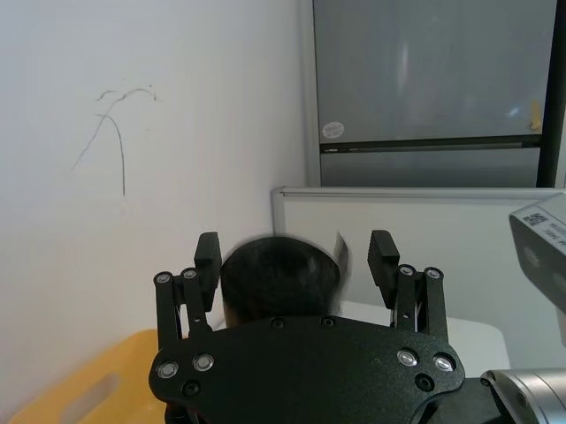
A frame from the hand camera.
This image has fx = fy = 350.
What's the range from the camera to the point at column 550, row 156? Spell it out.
Eighty-three centimetres
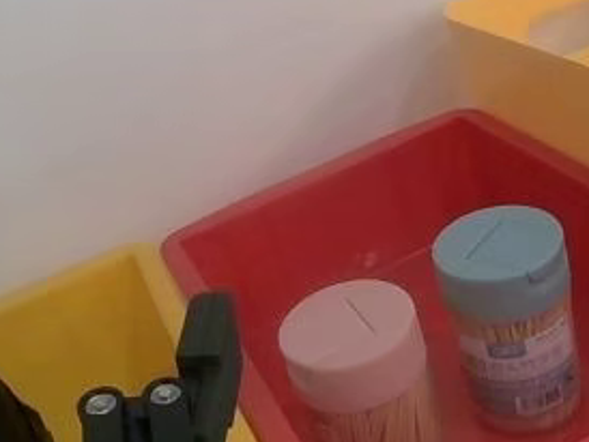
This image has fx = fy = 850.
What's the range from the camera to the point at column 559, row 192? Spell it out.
Forty-one centimetres
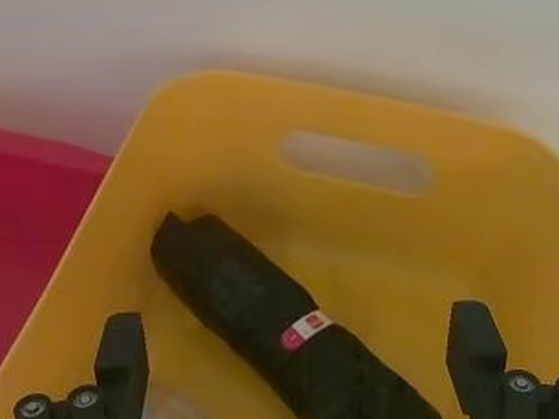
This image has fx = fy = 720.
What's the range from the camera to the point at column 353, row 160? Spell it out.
Thirty-eight centimetres
